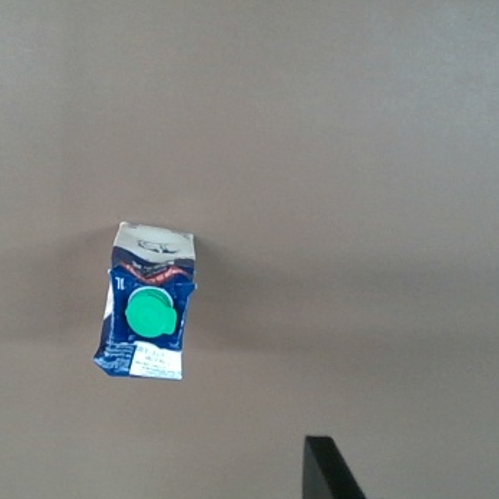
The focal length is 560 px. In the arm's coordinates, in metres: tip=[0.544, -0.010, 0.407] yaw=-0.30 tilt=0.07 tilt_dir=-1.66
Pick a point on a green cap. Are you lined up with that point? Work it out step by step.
Green cap: pixel (151, 312)
Going straight down, the gripper lands at: (160, 244)
Gap right in the image ≈ -0.005 m
Gap up in the image ≈ -0.025 m
Image right, in the arm's axes = (cos(yaw), sin(yaw)) = (cos(-0.30), sin(-0.30)) = (0.955, -0.296)
Image up, in the arm's axes = (-sin(yaw), cos(yaw)) = (0.296, 0.955)
Move = gap right × image right + gap up × image up = -0.005 × (0.955, -0.296) + (-0.025) × (0.296, 0.955) = (-0.012, -0.022) m
Goal = tip + move = (0.544, -0.010) + (-0.012, -0.022) = (0.532, -0.032) m
Distance to move = √((-0.012)² + (-0.022)²) = 0.025 m
Lined up (within 0.02 m)? 0.025 ≥ 0.02, so no
